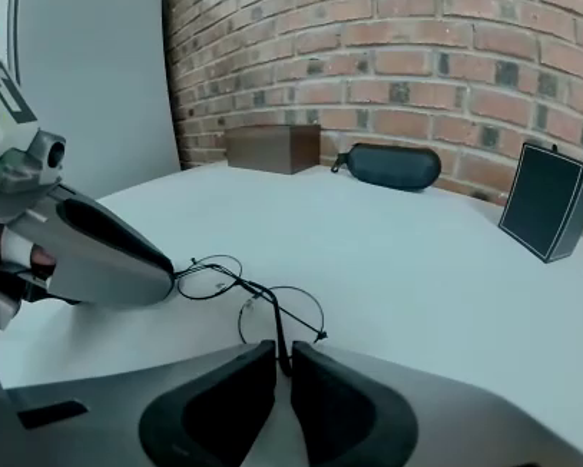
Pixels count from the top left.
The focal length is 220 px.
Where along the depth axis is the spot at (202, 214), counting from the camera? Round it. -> The camera is 29 cm from the spot at (202, 214).
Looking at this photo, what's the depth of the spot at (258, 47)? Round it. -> About 47 cm from the camera.
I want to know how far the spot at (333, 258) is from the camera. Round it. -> Roughly 20 cm from the viewpoint.
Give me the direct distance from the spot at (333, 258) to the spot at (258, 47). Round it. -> ~59 cm
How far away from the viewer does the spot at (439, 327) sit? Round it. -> Maybe 13 cm.
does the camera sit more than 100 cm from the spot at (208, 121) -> no
